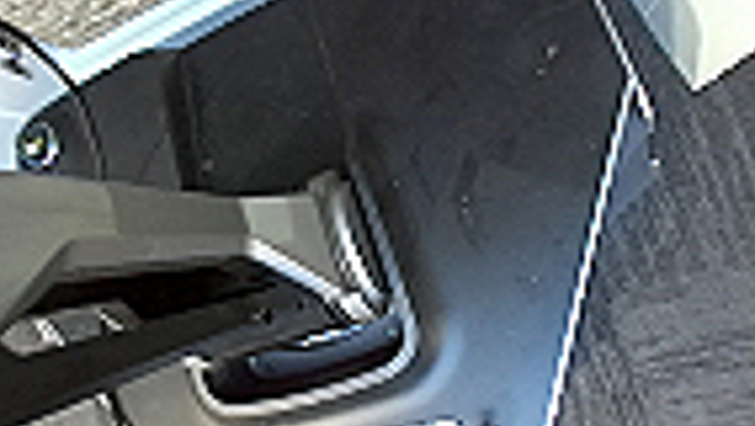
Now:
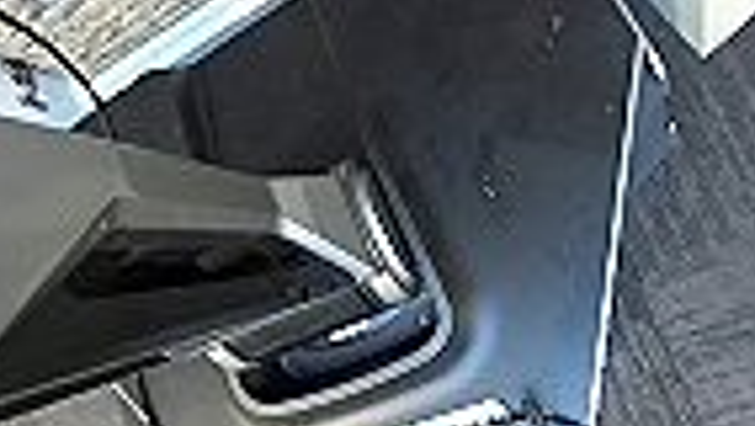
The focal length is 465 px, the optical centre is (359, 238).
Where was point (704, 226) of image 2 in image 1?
[677, 255]
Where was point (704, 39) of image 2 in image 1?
[698, 72]
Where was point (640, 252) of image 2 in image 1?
[613, 274]
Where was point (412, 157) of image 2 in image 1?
[394, 171]
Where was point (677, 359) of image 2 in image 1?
[637, 381]
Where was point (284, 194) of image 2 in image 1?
[255, 213]
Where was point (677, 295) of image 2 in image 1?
[644, 320]
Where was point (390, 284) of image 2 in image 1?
[358, 304]
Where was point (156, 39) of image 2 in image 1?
[150, 13]
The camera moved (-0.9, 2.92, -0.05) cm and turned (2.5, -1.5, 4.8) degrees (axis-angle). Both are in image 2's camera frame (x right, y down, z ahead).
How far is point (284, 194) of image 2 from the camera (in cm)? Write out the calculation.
In image 1: (255, 213)
Lens distortion: small
With the camera's turn undone = (255, 213) rotated by (-2.5, 1.5, -4.8) degrees = (267, 242)
Shift in y = 242 - 194 = 48 px
Pixels from centre = 242 - 238 = 4 px
Depth = (focal length × move down - pixels from centre × move ahead) / shift = (465 × 2.92 - 4 × (-0.05)) / 48 = (1357.8 - (-0.2)) / 48 = 1358 / 48 = 28.3 cm
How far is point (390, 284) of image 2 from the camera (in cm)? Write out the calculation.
In image 1: (358, 304)
Lens distortion: small
With the camera's turn undone = (358, 304) rotated by (-2.5, 1.5, -4.8) degrees = (377, 324)
Shift in y = 324 - 284 = 40 px
Pixels from centre = 324 - 238 = 86 px
Depth = (focal length × move down - pixels from centre × move ahead) / shift = (465 × 2.92 - 86 × (-0.05)) / 40 = (1357.8 - (-4.3)) / 40 = 1362.1 / 40 = 34.1 cm
